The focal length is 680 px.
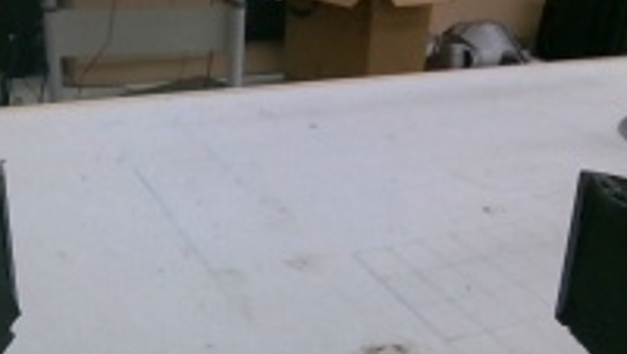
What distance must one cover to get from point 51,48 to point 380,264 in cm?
186.2

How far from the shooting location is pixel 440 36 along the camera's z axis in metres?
2.977

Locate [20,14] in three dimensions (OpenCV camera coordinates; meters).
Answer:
(-1.177, -0.656, 2.595)

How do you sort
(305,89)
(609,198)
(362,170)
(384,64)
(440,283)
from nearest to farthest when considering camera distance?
1. (609,198)
2. (440,283)
3. (362,170)
4. (305,89)
5. (384,64)

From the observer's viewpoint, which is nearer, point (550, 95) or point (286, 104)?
point (286, 104)

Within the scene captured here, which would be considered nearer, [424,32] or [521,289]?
[521,289]

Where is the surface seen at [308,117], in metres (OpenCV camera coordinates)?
(-0.005, -0.045, 0.520)

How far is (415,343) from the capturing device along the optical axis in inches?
10.94

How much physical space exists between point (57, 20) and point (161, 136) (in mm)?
1673

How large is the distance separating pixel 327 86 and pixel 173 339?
1.218 feet

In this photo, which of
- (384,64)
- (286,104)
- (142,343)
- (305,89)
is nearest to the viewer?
(142,343)

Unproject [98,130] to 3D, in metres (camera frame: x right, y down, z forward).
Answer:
(-0.151, -0.033, 0.462)

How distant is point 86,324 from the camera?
0.867 feet

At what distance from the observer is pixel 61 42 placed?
1962 millimetres

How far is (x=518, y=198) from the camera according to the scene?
16.31 inches

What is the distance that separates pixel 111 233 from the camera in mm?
333

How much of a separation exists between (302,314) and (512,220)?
0.154 metres

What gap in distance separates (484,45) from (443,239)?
2509mm

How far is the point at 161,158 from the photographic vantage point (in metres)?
0.425

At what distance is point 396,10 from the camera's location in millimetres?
2466

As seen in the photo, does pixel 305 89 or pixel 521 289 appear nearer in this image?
pixel 521 289

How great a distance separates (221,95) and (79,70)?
2276mm

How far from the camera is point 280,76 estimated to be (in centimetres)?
294.9
